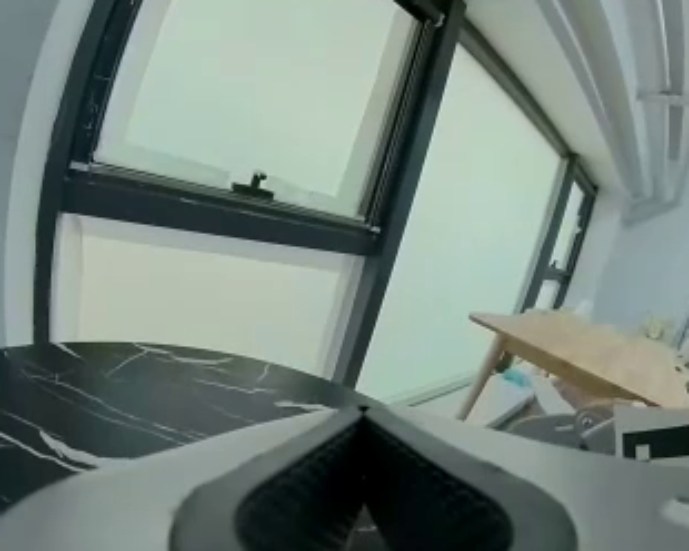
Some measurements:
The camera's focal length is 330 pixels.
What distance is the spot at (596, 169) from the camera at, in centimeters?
About 220 centimeters.
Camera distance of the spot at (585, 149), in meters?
About 1.89 meters.
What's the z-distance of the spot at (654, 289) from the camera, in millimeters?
About 2742 millimeters.
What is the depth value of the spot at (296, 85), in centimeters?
About 82 centimeters.
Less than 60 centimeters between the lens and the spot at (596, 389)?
No.
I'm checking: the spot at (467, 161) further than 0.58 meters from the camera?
Yes.
